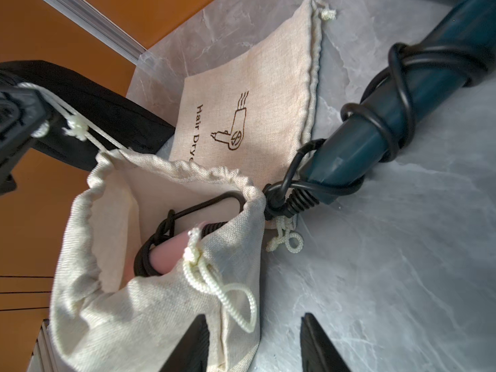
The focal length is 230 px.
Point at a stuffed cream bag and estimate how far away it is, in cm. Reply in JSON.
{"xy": [118, 330], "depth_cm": 11.9}
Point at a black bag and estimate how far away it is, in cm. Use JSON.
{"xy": [130, 123], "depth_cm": 35.0}
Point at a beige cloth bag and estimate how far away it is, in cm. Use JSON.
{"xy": [246, 115], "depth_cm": 26.7}
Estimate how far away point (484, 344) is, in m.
0.112
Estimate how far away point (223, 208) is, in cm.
20.6
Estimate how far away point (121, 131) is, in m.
0.348
